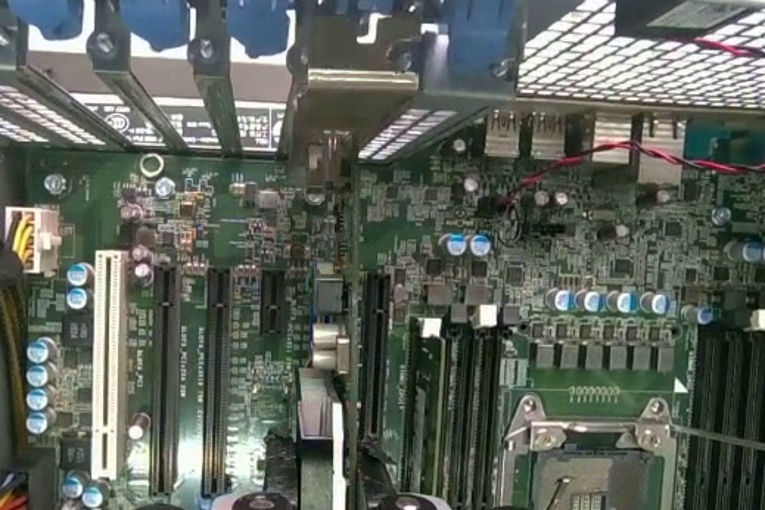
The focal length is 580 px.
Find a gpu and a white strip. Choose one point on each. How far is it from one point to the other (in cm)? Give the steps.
Gpu: pixel (320, 426), depth ≈ 13.8 cm
White strip: pixel (103, 361), depth ≈ 21.5 cm
Difference across the image ≈ 7.7 cm
Depth difference = 21.5 − 13.8 = 7.7 cm
Total distance = √(difference across the image² + depth difference²) = √(7.7² + 7.7²) = 10.9 cm
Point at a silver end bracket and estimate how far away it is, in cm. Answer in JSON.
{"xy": [327, 95], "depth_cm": 12.4}
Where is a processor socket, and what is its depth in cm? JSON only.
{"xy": [585, 470], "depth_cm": 24.1}
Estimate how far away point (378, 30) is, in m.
0.117
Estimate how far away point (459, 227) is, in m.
0.234
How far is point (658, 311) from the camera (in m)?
0.232
